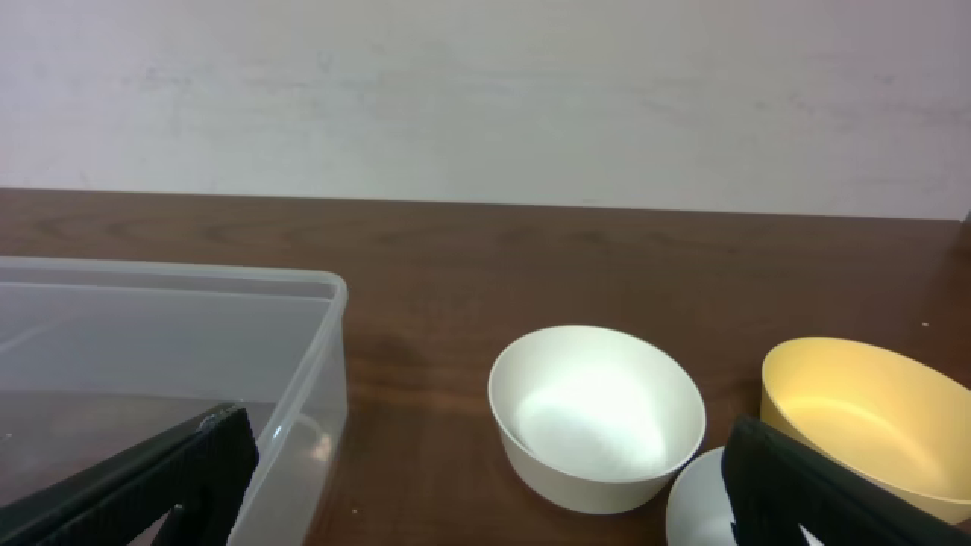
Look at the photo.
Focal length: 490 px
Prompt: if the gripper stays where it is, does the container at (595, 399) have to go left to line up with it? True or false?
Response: true

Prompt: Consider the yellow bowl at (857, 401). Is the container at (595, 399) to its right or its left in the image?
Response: left

